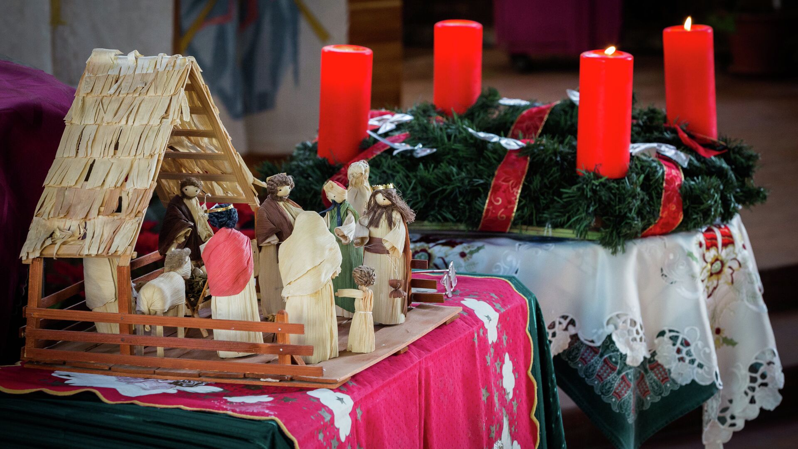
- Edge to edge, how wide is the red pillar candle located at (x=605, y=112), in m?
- The width of the red pillar candle located at (x=605, y=112) is 0.07 m.
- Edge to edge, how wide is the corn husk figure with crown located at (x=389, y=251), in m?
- The width of the corn husk figure with crown located at (x=389, y=251) is 0.05 m.
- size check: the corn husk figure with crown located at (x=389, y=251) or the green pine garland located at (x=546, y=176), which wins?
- In the comparison of the corn husk figure with crown located at (x=389, y=251) and the green pine garland located at (x=546, y=176), the larger is the green pine garland.
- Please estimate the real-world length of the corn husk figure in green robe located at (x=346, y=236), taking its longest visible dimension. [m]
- Based on the photo, the length of the corn husk figure in green robe located at (x=346, y=236) is estimated at 0.14 m.
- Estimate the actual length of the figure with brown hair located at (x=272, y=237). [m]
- The real-world length of the figure with brown hair located at (x=272, y=237) comes to approximately 0.15 m.
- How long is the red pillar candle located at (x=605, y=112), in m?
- In the real world, the longest dimension of the red pillar candle located at (x=605, y=112) is about 0.16 m.
